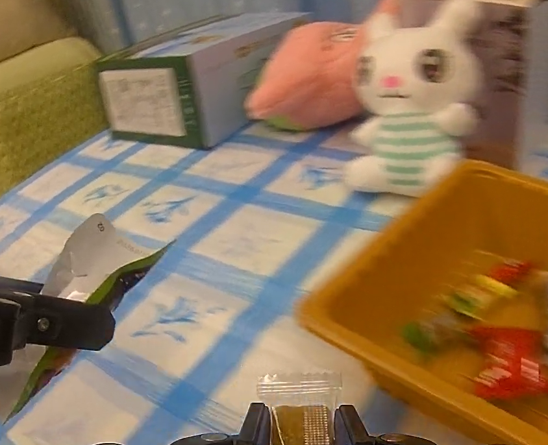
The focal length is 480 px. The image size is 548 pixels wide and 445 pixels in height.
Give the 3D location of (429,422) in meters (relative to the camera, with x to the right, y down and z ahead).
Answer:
(0.091, 0.115, 0.256)

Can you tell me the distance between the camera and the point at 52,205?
574 mm

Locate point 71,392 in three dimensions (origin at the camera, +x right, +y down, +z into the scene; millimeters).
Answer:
(-152, 120, 323)

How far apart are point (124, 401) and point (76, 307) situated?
0.543 ft

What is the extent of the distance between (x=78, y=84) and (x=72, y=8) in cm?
38.7

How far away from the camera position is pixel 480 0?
390 millimetres

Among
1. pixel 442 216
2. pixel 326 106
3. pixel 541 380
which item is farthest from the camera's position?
pixel 326 106

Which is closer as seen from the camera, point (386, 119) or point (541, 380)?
point (541, 380)

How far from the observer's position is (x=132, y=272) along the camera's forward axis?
8.06 inches

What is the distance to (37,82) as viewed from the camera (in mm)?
1292

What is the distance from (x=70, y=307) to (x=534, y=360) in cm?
23.7

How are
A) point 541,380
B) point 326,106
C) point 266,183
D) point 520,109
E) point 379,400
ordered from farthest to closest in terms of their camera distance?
point 326,106 → point 266,183 → point 520,109 → point 379,400 → point 541,380

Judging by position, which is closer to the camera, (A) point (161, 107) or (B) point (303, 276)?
(B) point (303, 276)

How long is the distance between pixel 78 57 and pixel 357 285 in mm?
1442

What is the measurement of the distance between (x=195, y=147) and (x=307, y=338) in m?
0.366

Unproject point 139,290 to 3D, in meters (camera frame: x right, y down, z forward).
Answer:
(-0.116, 0.057, 0.407)

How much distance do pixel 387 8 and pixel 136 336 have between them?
1.325ft

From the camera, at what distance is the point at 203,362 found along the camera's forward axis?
0.328 m

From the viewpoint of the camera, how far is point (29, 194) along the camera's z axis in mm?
618

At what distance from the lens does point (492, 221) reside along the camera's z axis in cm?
35.6

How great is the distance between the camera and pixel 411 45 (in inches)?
15.63

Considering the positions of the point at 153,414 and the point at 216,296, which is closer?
the point at 153,414

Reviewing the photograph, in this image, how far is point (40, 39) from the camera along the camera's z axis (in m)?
1.397
